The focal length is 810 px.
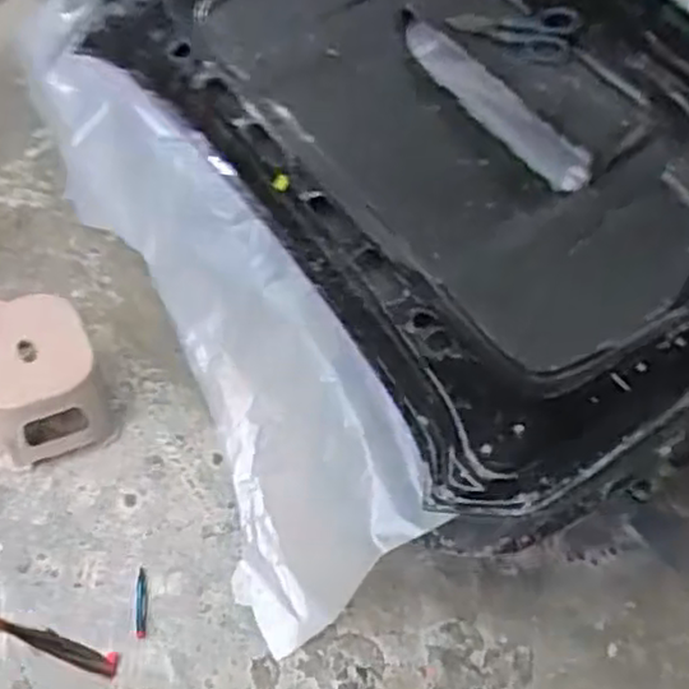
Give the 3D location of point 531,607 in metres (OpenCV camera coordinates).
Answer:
(0.334, 0.474, 1.419)

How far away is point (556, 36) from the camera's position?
181.7 centimetres

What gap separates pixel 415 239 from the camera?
1.751 m

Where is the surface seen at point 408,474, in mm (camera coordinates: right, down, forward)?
(101, 213, 1300)

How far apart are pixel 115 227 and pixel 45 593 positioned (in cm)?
88.2

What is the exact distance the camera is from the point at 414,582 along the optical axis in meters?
1.450

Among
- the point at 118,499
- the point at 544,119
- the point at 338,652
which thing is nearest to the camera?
the point at 338,652

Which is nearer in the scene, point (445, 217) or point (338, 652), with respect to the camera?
point (338, 652)

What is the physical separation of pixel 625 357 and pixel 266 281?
660mm

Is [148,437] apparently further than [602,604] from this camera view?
Yes

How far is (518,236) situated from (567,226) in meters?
0.089

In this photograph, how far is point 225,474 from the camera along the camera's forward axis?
1536 mm

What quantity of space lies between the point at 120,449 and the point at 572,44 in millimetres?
1206

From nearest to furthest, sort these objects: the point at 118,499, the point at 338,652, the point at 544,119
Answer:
the point at 338,652, the point at 118,499, the point at 544,119

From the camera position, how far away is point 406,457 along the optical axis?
1326mm

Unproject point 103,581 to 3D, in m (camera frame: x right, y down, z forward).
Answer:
(-0.438, 0.429, 1.395)

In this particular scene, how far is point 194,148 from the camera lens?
1841 millimetres

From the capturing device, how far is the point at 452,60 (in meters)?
1.958

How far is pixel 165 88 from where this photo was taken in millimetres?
1907

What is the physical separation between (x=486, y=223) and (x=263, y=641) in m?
0.901

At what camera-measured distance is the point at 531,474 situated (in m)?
1.243

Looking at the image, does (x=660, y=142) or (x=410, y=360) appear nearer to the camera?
(x=410, y=360)

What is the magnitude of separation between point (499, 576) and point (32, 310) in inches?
41.16
